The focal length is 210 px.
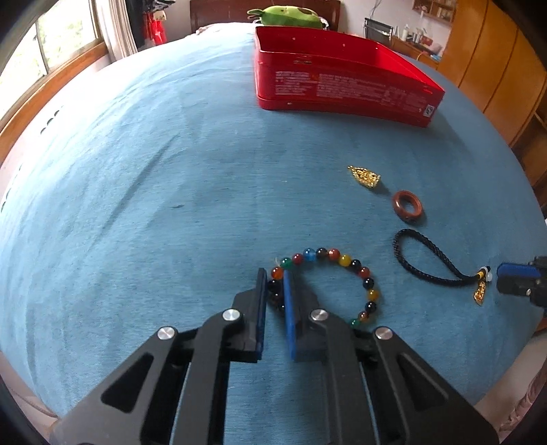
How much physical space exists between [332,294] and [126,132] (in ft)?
0.891

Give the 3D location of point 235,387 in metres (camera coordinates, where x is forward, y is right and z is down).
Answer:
(0.092, -0.022, 0.093)

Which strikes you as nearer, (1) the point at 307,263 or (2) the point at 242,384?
(2) the point at 242,384

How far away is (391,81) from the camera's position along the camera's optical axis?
0.550ft

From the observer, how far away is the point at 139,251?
126 mm

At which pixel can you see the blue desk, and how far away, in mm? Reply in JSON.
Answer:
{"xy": [154, 188], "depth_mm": 151}

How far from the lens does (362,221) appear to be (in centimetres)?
14.6

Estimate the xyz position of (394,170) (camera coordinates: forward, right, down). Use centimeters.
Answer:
(17.4, 11.5, -5.2)

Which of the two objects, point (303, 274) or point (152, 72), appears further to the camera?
point (152, 72)

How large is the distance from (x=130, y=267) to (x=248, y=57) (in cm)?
38.7

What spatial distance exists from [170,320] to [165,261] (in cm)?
3.9

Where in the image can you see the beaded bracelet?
[342, 259]

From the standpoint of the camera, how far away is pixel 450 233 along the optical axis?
0.146 metres

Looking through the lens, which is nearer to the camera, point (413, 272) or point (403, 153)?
point (413, 272)

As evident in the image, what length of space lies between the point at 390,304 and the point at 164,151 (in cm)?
22.5

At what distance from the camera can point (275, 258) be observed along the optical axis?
13.1 cm

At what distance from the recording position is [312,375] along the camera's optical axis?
9.8 cm

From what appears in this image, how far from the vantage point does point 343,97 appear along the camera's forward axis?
192 millimetres

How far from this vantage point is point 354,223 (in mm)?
145
